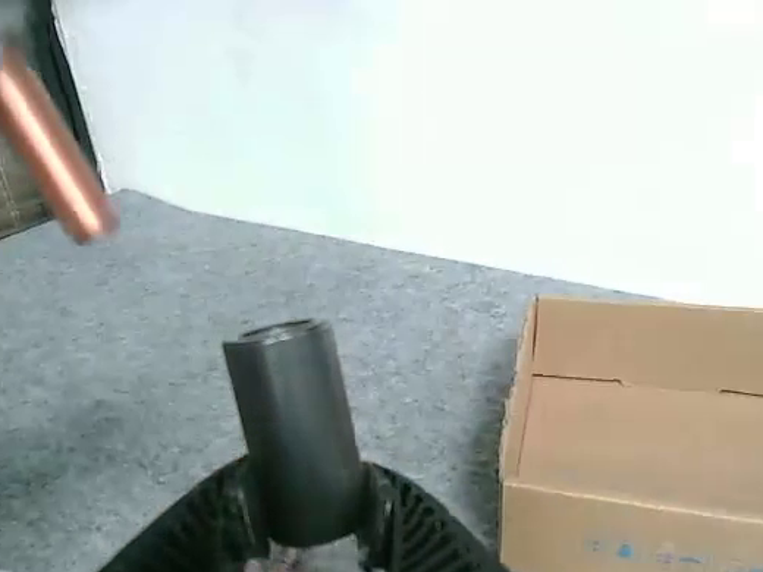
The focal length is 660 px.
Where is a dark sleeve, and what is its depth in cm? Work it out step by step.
Position in the image: (292, 424)
Endpoints: (247, 446), (353, 421)
Size in the image = sqrt((353 - 247)^2 + (446 - 421)^2) = 109 px
True size: about 1.9 cm
Depth = focal length * true size / size in the image = 660 * 1.9 / 109 = 11.5 cm
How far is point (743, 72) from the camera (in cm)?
36.4
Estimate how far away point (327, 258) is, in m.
0.553
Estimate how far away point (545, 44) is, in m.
0.413
